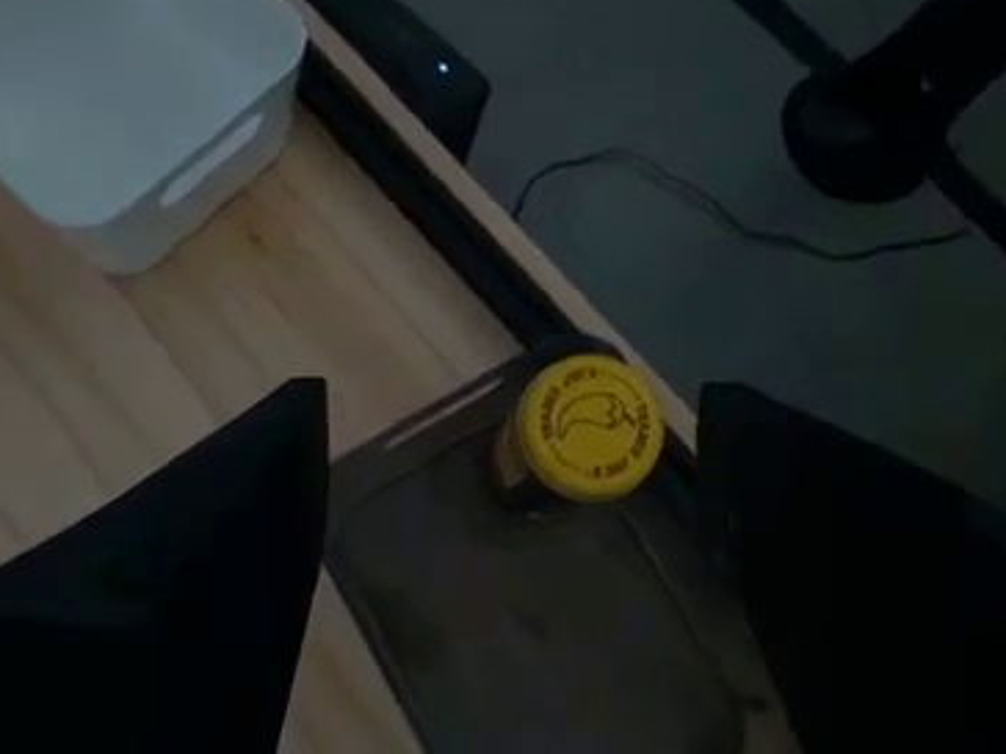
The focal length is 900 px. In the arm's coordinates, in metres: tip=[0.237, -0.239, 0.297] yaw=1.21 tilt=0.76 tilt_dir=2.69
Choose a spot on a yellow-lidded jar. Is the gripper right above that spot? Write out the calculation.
Yellow-lidded jar: at (584, 432)
Where the gripper would land: (405, 574)
Offset right in the picture ~ 0.055 m
Offset up in the picture ~ 0.040 m
Picture right, in the arm's axes = (cos(yaw), sin(yaw)) = (cos(1.21), sin(1.21)) = (0.353, 0.936)
Picture up, in the arm's axes = (-sin(yaw), cos(yaw)) = (-0.936, 0.353)
Move = offset right * picture right + offset up * picture up = 0.055 * (0.353, 0.936) + 0.040 * (-0.936, 0.353) = (-0.018, 0.066) m
Goal = tip + move = (0.237, -0.239) + (-0.018, 0.066) = (0.219, -0.173) m
Distance to move = sqrt((-0.018)**2 + 0.066**2) = 0.068 m
Lined up (within 0.02 m)? 0.068 >= 0.02, so no
